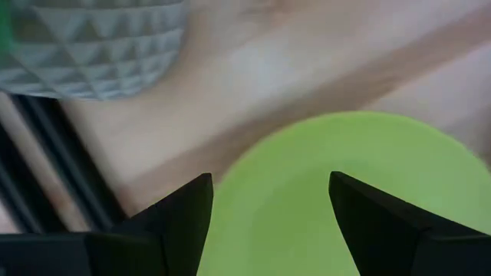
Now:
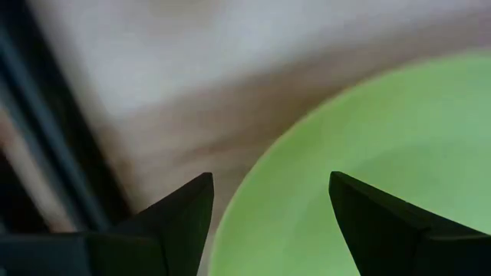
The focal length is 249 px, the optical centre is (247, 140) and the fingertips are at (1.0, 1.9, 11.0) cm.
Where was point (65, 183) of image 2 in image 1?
[99, 228]
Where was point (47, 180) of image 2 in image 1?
[87, 228]
